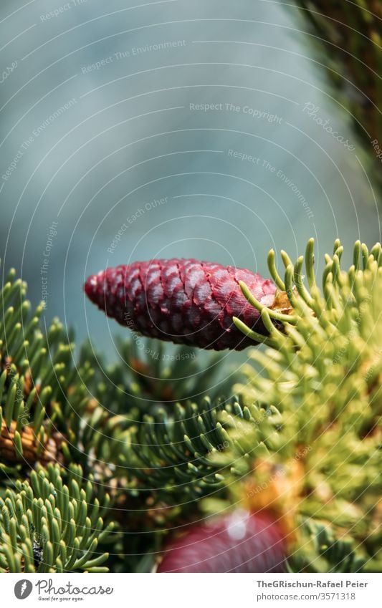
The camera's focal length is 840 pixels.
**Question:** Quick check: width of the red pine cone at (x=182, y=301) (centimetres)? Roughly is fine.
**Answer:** 2 centimetres

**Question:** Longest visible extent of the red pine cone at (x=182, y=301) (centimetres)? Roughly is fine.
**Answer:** 5 centimetres

